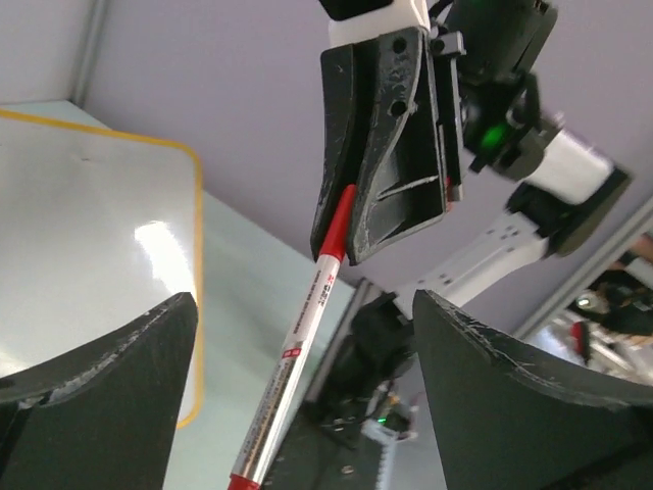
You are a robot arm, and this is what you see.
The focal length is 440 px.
Which one is closer up, pixel [168, 75] or pixel [558, 344]? Tell me briefly.
Pretty sure it's pixel [168, 75].
Say the depth of pixel [270, 72]. A rough figure will do. Tell me briefly.
803 millimetres, roughly.
Of pixel [270, 58] and pixel [342, 373], which lies nearer to the camera? Tell me briefly.
pixel [342, 373]
I'd like to know the distance between pixel [270, 72] and pixel [153, 270]. A rough figure will do. Tell me briefly.
About 524 millimetres apart.
Can you tell how far pixel [539, 176] is from the camera? A rough figure will do. Tell me briefly.
Roughly 436 millimetres.
Depth reading at pixel [153, 270]? A rough figure will do. Tell me briefly.
Approximately 408 millimetres.
What distance is there between pixel [270, 58] and pixel [168, 75]? A rough figure will do. Tell me briefly.
Close to 221 millimetres.
